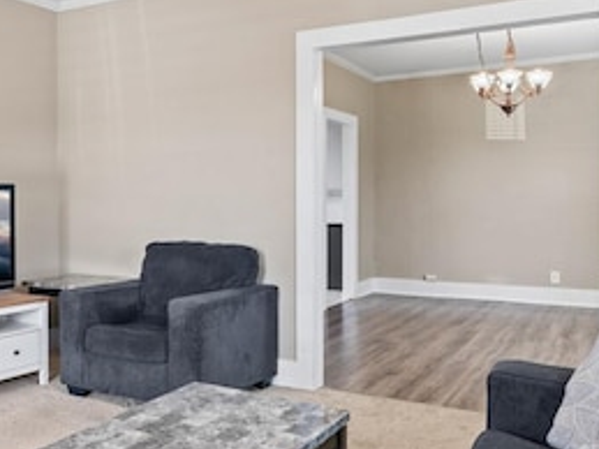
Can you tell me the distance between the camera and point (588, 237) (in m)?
7.70

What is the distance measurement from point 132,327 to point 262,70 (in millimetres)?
1819

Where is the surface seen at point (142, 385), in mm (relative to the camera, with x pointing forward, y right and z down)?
(3607, -846, 854)

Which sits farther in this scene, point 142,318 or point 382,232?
point 382,232

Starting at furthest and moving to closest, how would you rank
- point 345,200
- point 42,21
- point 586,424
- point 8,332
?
1. point 345,200
2. point 42,21
3. point 8,332
4. point 586,424

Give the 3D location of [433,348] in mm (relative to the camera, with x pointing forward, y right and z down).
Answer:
(5523, 953, 920)

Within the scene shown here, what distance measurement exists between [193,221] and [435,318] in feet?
10.1

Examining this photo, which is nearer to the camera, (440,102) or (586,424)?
(586,424)

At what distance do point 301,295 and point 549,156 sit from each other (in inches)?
178

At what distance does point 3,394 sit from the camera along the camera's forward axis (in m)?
3.77

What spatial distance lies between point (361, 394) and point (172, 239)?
1.60m

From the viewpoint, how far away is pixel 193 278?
4201mm

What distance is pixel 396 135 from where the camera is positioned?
845 centimetres

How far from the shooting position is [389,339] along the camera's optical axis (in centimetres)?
581

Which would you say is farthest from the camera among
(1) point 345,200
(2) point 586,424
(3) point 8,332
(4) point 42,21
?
(1) point 345,200

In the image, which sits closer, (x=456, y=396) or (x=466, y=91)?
(x=456, y=396)

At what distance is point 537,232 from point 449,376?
365 cm

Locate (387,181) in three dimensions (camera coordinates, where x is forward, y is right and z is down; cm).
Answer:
(850, 97, -52)

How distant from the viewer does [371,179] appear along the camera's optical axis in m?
8.38

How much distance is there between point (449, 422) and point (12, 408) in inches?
89.3

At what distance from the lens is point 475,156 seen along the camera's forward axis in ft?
26.6

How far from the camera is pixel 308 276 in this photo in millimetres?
4293

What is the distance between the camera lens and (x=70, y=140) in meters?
5.06
